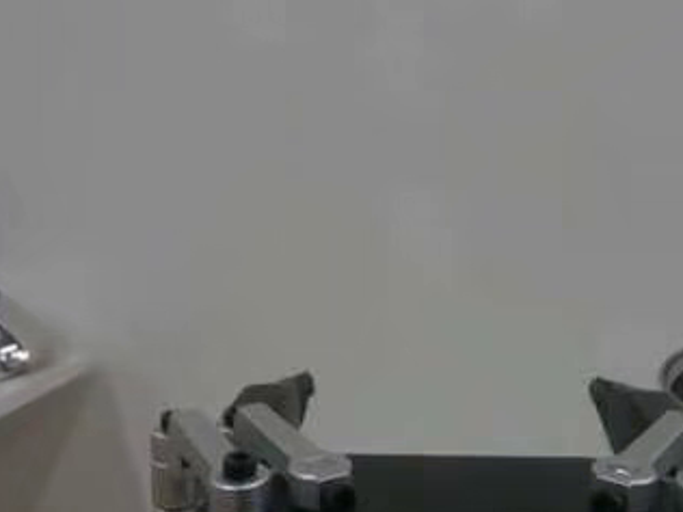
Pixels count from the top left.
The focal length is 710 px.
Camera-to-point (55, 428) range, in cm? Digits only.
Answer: 79.8
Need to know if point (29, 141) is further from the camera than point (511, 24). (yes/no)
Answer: yes
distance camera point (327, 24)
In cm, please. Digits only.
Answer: 69.0
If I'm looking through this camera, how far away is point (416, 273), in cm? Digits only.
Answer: 70.4
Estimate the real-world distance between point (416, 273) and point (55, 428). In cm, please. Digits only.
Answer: 41.8
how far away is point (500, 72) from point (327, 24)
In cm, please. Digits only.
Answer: 17.5
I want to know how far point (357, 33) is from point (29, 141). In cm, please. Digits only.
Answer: 35.7
